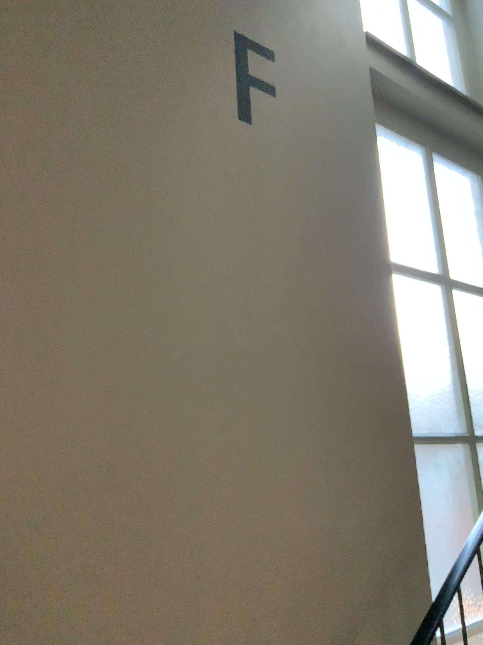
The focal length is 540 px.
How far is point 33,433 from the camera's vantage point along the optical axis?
4.32 ft

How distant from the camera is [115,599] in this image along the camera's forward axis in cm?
134

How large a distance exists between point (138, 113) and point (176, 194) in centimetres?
28

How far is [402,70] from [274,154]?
1432 millimetres

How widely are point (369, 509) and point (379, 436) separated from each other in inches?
11.0

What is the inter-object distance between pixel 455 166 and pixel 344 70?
1.31 metres

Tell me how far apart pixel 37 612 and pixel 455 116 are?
11.0 feet

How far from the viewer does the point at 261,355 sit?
1818 millimetres

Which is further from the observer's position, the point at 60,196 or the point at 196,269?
the point at 196,269

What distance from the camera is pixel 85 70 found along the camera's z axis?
1660 millimetres

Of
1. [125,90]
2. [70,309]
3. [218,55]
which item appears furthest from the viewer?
[218,55]

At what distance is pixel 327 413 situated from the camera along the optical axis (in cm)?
194

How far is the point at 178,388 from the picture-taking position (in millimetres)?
1600

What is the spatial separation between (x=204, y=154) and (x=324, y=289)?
0.68 metres

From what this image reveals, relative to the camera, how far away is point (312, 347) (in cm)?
197

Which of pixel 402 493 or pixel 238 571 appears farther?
pixel 402 493

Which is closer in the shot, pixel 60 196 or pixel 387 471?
pixel 60 196

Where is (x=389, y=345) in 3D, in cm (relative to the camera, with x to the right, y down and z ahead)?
(62, 12, 226)

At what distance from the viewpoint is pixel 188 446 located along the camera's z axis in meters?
1.57

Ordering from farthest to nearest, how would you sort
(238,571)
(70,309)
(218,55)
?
(218,55) → (238,571) → (70,309)

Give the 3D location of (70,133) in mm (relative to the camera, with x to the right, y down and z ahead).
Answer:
(-495, -530, 1578)

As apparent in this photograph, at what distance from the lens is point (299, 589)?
1683mm

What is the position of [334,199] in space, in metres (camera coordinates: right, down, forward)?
(0.39, -0.49, 2.27)
